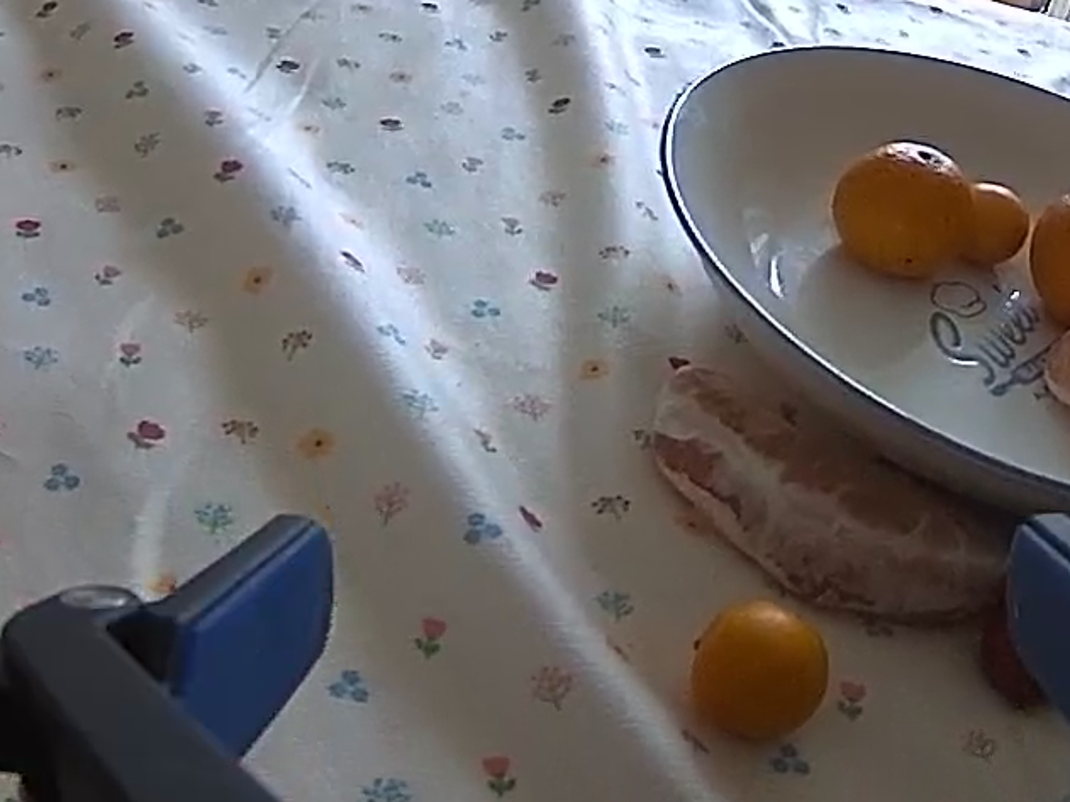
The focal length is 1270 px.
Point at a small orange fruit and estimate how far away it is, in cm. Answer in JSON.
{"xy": [760, 668], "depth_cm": 21.5}
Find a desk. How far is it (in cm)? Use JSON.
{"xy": [48, 190], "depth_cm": 30.2}
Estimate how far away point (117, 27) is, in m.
0.36
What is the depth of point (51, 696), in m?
0.08
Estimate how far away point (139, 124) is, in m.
0.33
